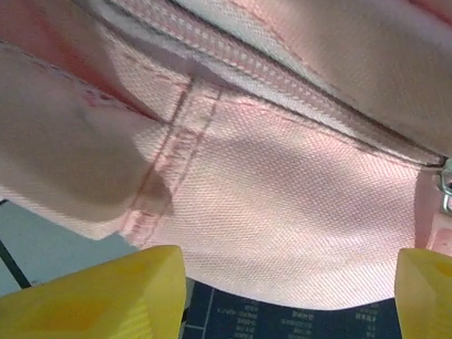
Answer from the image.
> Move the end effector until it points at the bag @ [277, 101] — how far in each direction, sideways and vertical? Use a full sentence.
In the plane at right angles to the fingers, the tool must move to align with the bag by 0 inches left and 1 inch up.
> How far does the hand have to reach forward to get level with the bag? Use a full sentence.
The gripper's remaining advance to be level with the bag is 1 inch.
